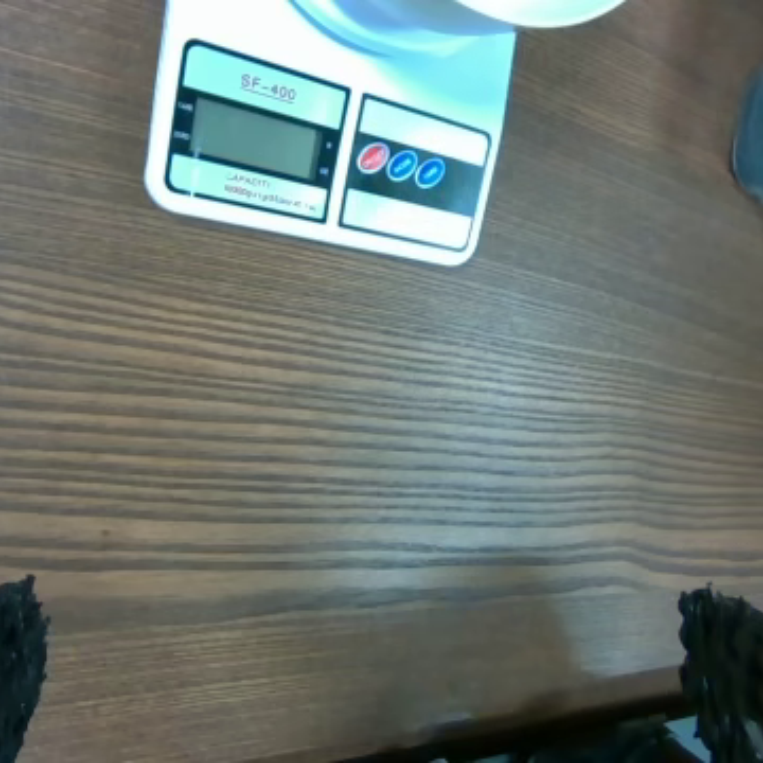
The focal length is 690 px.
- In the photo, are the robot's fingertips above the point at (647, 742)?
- yes
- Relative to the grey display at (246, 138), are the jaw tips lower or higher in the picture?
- lower
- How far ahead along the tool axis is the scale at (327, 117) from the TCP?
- 22.6 centimetres
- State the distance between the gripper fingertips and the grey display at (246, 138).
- 22.0 centimetres
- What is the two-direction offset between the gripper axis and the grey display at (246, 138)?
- left 5.1 centimetres and up 4.0 centimetres
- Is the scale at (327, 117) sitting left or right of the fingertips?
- left
